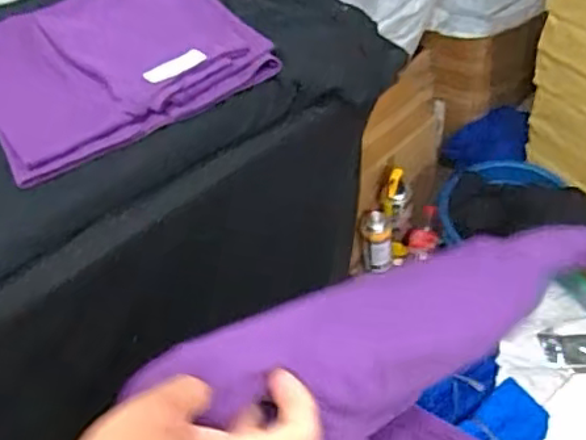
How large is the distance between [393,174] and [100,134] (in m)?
0.809

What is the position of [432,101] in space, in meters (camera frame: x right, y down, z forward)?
(0.289, -0.243, 1.492)

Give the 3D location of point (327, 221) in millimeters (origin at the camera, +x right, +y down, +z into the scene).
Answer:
(38, 1, 784)

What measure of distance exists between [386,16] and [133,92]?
22.69 inches

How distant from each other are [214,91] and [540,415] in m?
0.866

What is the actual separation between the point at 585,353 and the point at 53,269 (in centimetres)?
109.6

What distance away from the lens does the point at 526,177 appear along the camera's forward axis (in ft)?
4.754

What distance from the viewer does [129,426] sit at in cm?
36.2

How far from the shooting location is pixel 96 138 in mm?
737

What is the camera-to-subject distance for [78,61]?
800mm

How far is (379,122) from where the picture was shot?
55.67 inches

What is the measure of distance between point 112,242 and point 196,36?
24.6cm

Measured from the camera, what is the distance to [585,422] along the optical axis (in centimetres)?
132.5

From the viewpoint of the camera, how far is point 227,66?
770mm

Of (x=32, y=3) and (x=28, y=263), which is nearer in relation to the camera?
(x=28, y=263)

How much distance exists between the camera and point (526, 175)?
1.447 meters

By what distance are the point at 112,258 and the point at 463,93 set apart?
1.011m

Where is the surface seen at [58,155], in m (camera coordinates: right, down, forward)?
(-0.228, -0.063, 0.736)

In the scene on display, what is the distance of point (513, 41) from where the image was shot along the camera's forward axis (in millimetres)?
1442
